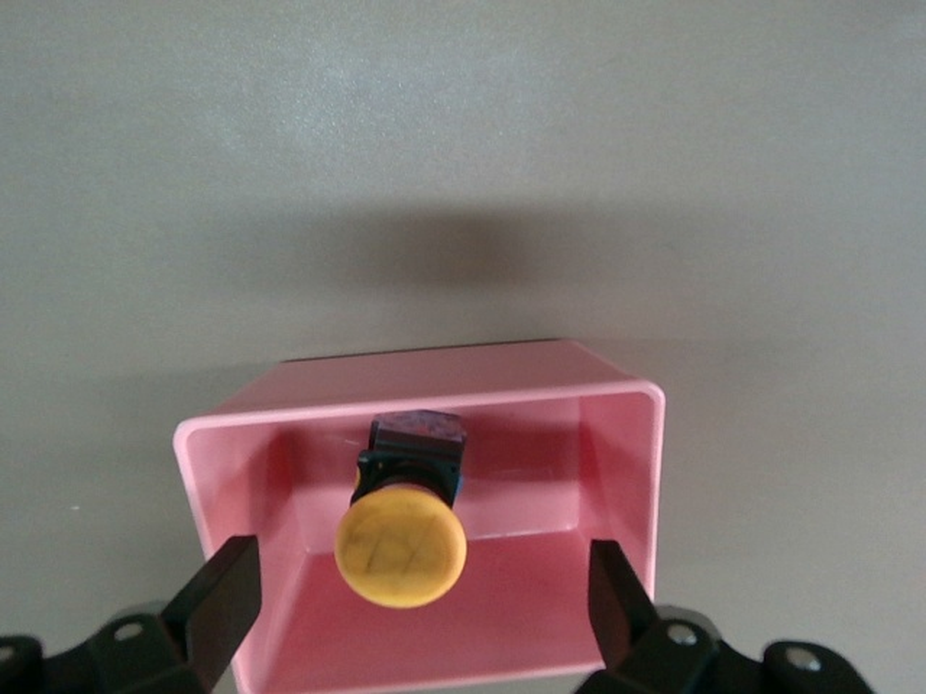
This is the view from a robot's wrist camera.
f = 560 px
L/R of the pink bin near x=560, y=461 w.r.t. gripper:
right
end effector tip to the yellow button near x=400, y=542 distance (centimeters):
0.9
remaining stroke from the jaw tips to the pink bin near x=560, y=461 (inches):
3.5
